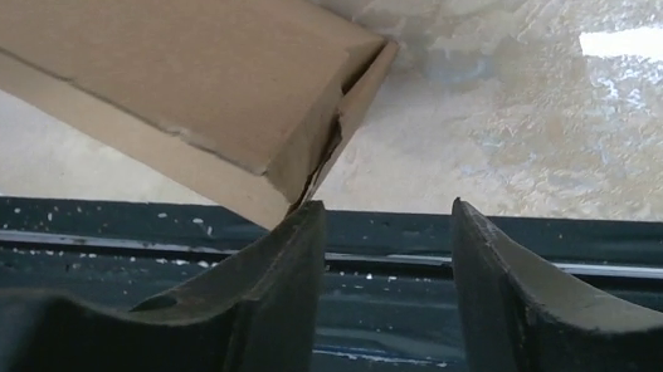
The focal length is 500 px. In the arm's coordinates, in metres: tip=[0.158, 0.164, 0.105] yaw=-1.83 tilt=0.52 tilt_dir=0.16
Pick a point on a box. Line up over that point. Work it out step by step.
Box: pixel (172, 55)
Spot straight below the gripper: (435, 111)
Offset right in the image: about -0.061 m
Offset up in the image: about 0.045 m
Image right, in the arm's axes = (cos(yaw), sin(yaw)) = (cos(-1.83), sin(-1.83)) = (-0.256, -0.967)
Image up, in the arm's axes = (-sin(yaw), cos(yaw)) = (0.967, -0.256)
Move = offset right * image right + offset up * image up = -0.061 * (-0.256, -0.967) + 0.045 * (0.967, -0.256) = (0.059, 0.047) m
Goal = tip + move = (0.158, 0.164) + (0.059, 0.047) = (0.217, 0.211) m
Length of the move = sqrt(0.059^2 + 0.047^2) = 0.075 m
Lined up before the move (within 0.02 m)? 0.075 >= 0.02, so no
